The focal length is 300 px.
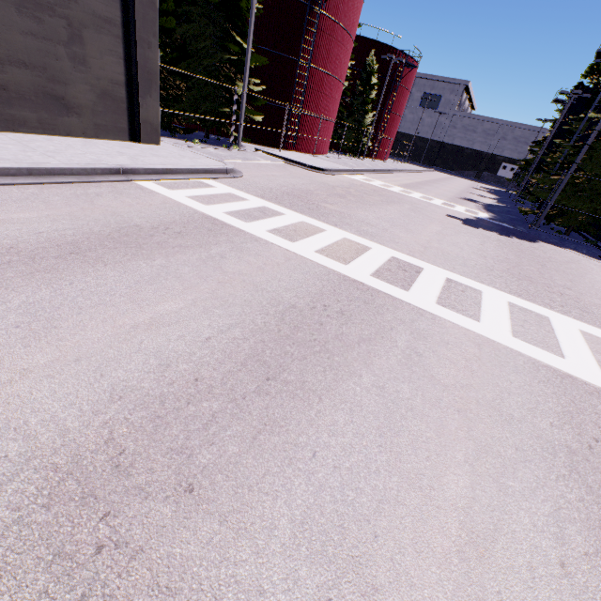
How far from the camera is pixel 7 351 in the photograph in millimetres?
2871

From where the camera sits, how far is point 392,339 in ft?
14.8

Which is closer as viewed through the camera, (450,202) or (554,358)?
(554,358)

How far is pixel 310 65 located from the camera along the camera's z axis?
22.8 meters

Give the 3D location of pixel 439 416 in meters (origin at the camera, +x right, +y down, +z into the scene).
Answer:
(1.57, 1.30, 3.38)

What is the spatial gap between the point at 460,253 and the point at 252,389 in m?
8.96

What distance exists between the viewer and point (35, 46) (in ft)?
28.9

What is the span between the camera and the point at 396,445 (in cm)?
292

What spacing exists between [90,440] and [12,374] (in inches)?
42.6

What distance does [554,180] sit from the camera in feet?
57.6

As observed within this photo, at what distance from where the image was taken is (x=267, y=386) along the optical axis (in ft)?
10.5

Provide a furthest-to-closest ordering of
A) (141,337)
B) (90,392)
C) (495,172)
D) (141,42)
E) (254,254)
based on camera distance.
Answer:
(495,172) > (141,42) > (254,254) > (141,337) > (90,392)

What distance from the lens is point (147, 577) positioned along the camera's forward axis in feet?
5.81

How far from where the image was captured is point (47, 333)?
3160 mm

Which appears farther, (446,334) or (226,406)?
(446,334)

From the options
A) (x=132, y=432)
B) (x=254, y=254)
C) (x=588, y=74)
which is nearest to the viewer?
(x=132, y=432)

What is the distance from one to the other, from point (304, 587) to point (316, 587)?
79 mm

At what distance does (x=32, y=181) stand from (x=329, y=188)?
36.9 ft

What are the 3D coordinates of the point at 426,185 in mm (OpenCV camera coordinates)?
(11552, -10521, 27484)

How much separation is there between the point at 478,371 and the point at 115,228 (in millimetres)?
6614

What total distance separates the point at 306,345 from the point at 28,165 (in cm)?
774

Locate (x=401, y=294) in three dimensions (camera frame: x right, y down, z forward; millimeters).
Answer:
(1997, -121, 5945)

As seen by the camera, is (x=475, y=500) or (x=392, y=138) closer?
(x=475, y=500)
